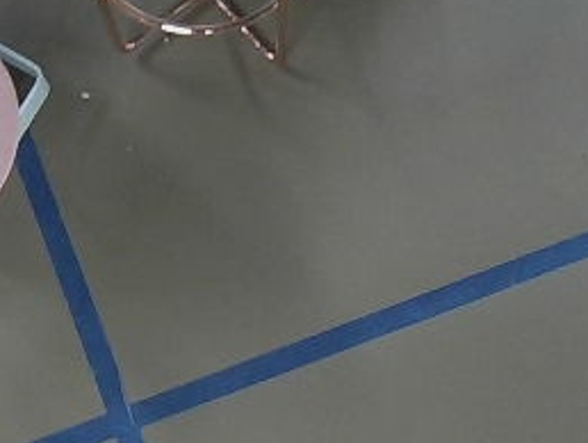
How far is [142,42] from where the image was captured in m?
0.427

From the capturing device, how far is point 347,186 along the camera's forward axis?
1.369ft

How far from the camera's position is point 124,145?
1.373ft

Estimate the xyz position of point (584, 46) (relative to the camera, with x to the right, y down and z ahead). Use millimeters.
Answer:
(114, -68, 433)

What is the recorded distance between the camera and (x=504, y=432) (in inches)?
15.64

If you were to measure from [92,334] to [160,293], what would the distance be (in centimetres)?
3.0

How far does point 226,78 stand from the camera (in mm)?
426

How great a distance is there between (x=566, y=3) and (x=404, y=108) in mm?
78

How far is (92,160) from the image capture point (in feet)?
1.367

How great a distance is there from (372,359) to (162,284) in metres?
0.085

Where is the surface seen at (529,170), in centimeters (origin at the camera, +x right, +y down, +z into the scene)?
(9.1, -1.9, 42.1)

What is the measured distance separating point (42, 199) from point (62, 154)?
2.0 cm

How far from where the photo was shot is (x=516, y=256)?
41.3 cm

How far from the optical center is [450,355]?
40.4cm

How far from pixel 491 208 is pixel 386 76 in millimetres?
66

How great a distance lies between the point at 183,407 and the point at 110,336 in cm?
3.9

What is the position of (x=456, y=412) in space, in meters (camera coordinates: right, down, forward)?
(0.062, 0.072, 0.399)

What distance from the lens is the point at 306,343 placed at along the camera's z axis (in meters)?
0.403
